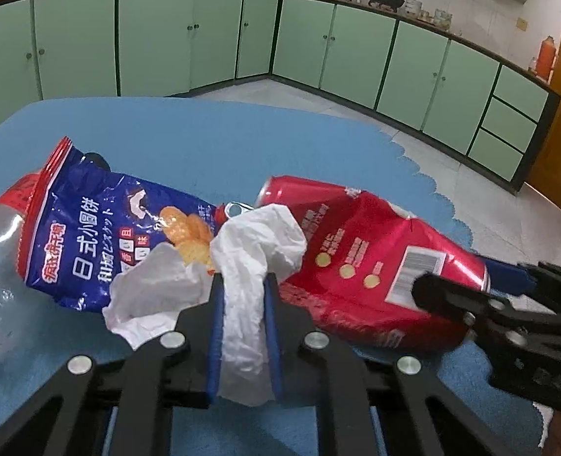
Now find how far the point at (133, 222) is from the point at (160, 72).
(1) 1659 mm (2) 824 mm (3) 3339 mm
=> (1)
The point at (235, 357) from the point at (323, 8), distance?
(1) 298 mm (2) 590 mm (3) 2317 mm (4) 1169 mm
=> (3)
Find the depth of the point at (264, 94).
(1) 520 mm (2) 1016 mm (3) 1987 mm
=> (3)
